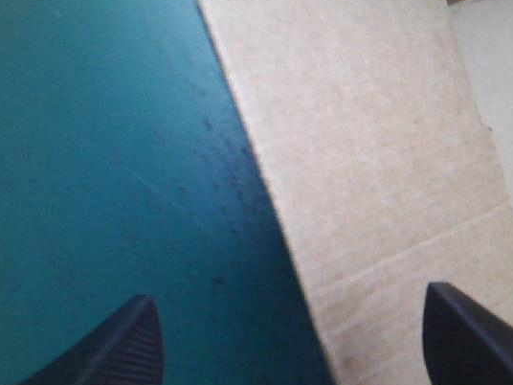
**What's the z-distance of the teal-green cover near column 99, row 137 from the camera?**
About 254 mm.

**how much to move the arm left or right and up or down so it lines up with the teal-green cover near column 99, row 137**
Left by 100 mm, up by 13 mm.

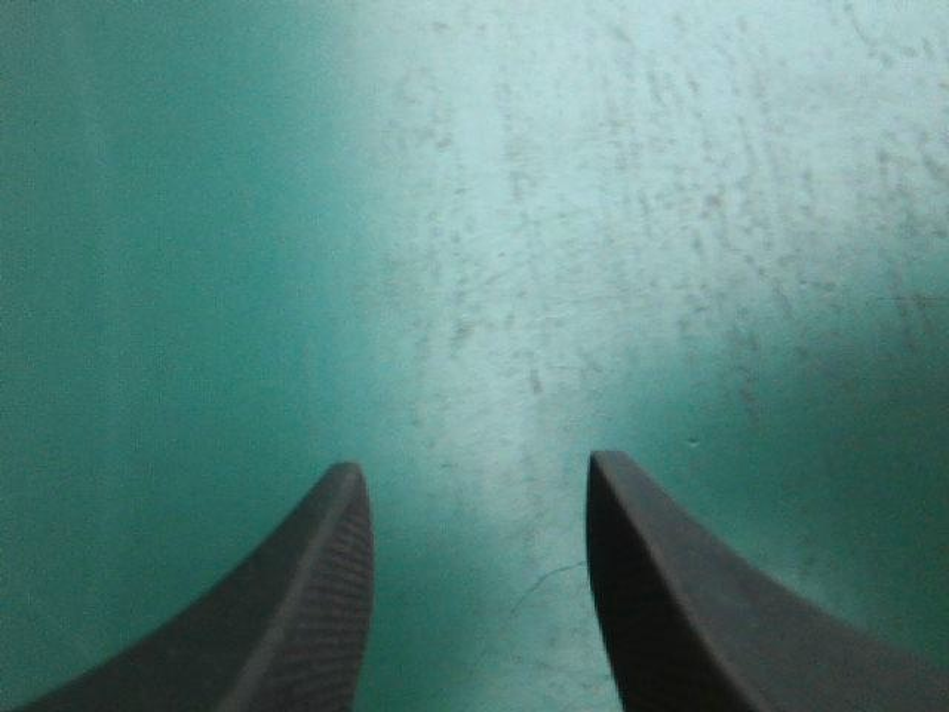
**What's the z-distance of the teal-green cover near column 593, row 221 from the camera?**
About 287 mm.

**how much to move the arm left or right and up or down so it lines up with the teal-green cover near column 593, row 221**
Right by 49 mm, up by 6 mm.

